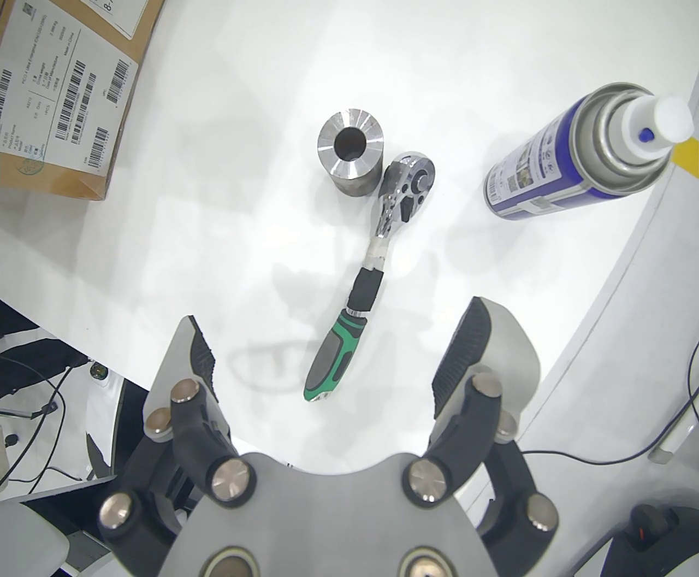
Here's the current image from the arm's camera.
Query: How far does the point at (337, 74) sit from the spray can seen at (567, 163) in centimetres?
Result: 16.8cm
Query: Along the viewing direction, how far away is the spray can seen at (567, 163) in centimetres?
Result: 10.2cm
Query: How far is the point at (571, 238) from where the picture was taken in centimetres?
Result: 18.1cm
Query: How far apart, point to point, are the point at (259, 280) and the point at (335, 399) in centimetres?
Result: 12.2cm
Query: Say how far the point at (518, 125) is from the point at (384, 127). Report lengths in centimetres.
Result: 9.4cm
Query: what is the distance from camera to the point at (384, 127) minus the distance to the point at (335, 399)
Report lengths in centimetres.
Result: -4.5cm
